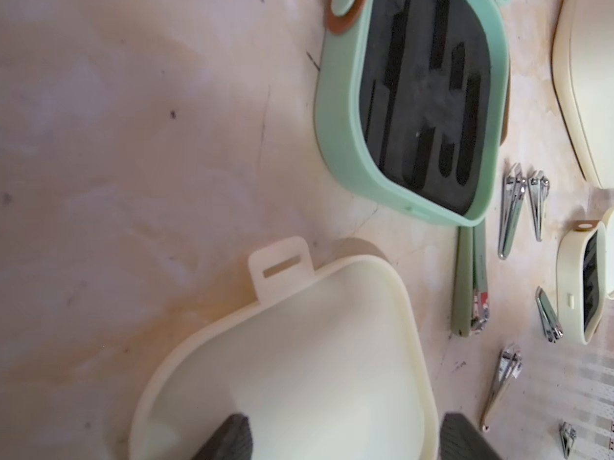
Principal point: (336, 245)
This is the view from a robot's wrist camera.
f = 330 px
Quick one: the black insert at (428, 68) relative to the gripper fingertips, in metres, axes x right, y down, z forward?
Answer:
[0.038, -0.123, 0.049]
